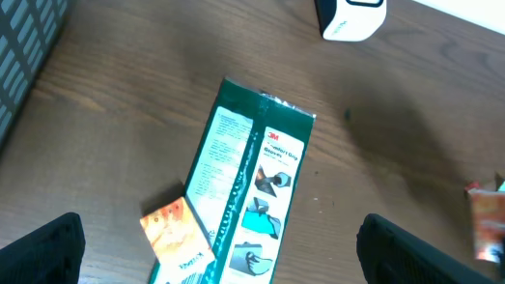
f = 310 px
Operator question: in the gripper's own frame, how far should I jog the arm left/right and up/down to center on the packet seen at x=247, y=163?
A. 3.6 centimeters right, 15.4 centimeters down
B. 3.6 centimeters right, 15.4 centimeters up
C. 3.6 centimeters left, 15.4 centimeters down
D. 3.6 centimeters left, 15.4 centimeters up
A
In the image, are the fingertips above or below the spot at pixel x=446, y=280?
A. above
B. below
A
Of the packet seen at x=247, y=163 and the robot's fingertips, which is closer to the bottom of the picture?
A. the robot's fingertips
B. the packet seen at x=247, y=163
A
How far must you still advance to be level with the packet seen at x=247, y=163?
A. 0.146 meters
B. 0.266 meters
B
